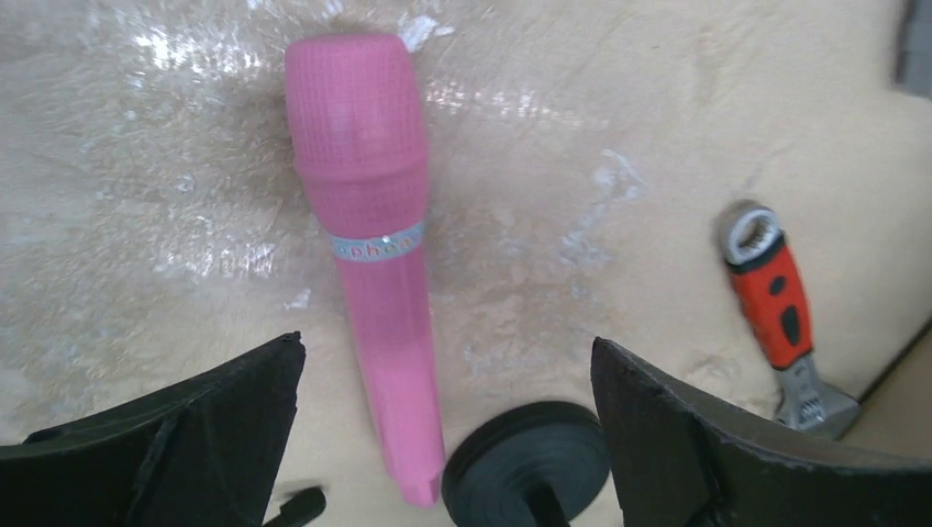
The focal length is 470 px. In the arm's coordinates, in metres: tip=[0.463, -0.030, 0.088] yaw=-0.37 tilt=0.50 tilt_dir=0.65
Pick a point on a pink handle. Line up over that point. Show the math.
Pink handle: at (351, 82)
Where the gripper would land: (423, 289)
Offset right in the image ~ -0.022 m
Offset up in the image ~ 0.075 m
Image right, in the arm's axes = (cos(yaw), sin(yaw)) = (cos(-0.37), sin(-0.37)) = (0.932, -0.362)
Image up, in the arm's axes = (-sin(yaw), cos(yaw)) = (0.362, 0.932)
Move = offset right * image right + offset up * image up = -0.022 * (0.932, -0.362) + 0.075 * (0.362, 0.932) = (0.007, 0.078) m
Target = tip + move = (0.463, -0.030) + (0.007, 0.078) = (0.470, 0.048) m
Distance to move = sqrt(0.007**2 + 0.078**2) = 0.078 m
Lined up to begin with (within 0.02 m)? 0.078 >= 0.02, so no
